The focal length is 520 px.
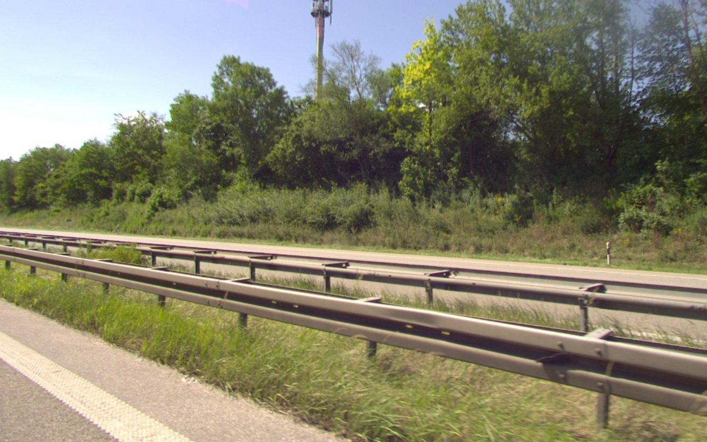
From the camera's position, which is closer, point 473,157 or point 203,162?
point 473,157

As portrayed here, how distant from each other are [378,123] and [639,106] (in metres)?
19.0

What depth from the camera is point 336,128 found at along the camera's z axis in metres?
40.7

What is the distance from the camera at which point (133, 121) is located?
7846cm

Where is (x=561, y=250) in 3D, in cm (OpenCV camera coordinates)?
(1039, 143, 2533)

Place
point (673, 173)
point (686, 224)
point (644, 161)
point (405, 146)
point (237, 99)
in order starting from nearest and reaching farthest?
point (686, 224), point (673, 173), point (644, 161), point (405, 146), point (237, 99)

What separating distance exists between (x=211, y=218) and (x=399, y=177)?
19937mm

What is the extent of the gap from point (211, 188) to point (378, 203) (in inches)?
1032

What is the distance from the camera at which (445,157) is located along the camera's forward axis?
35.6 meters

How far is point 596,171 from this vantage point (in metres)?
28.7

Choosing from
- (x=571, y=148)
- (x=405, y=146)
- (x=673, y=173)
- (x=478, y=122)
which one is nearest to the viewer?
(x=673, y=173)

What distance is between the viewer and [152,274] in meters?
11.9

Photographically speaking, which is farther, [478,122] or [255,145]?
[255,145]

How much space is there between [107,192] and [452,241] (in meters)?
65.0

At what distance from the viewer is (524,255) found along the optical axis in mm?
26344

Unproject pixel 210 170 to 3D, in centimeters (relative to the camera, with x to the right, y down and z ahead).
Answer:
(-1523, -528, 5607)

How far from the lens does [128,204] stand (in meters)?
70.1

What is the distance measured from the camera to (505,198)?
31.9 m

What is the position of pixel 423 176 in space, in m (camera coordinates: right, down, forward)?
(4.88, -2.99, 35.69)

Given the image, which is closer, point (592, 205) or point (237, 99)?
point (592, 205)

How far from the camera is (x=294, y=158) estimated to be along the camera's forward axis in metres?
45.4

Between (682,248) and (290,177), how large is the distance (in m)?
34.2

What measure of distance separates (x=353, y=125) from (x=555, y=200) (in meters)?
16.2
